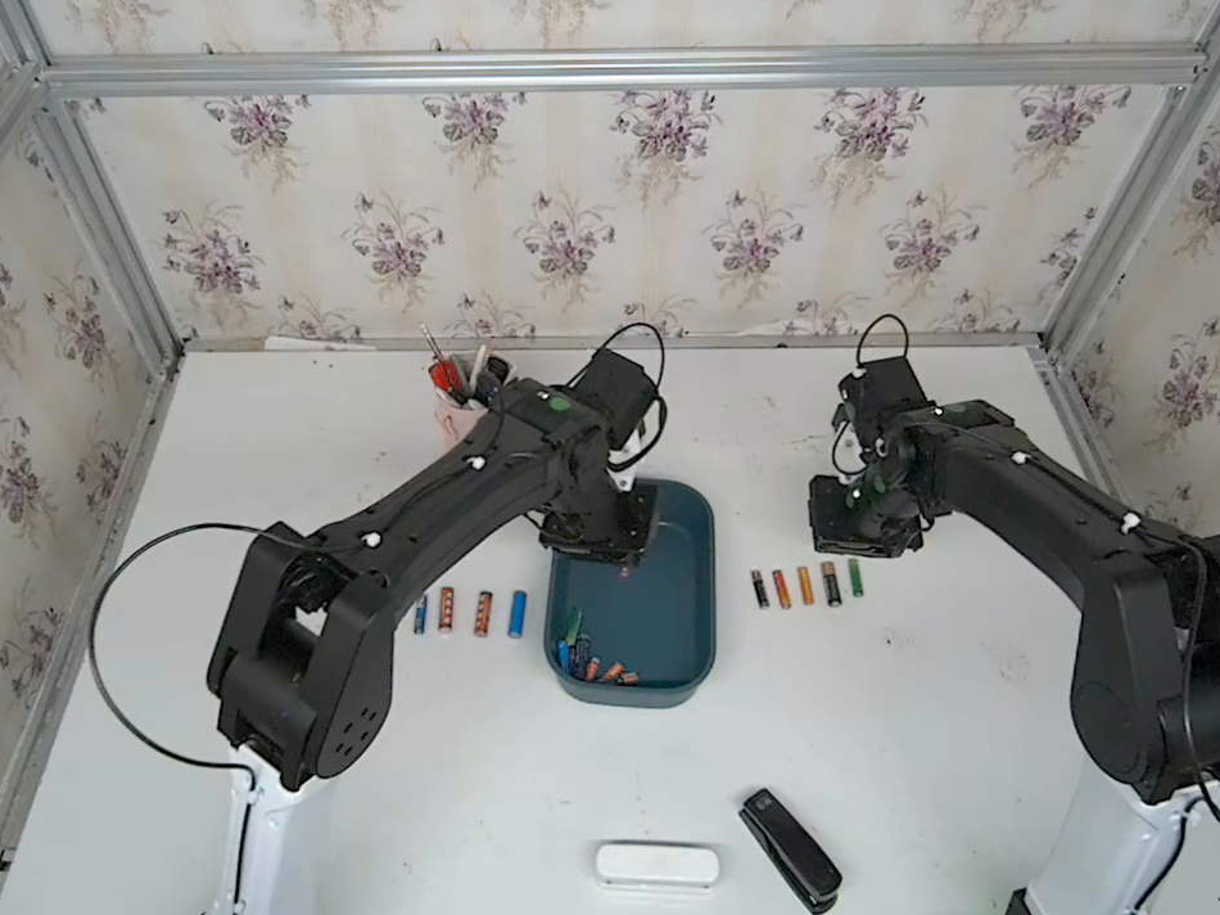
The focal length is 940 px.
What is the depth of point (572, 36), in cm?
97.1
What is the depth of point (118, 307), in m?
1.164
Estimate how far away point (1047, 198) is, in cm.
111.5
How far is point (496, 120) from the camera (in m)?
1.042
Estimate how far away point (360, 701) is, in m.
0.526
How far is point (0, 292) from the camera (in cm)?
93.5
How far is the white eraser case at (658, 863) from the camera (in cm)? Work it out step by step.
Real size ≈ 10.7 cm
Opposite edges: (595, 863), (721, 863)
Apparent size = 721 − 595 = 126 px
Depth = focal length × real size / apparent size = 940 × 10.7 / 126 = 79.8 cm
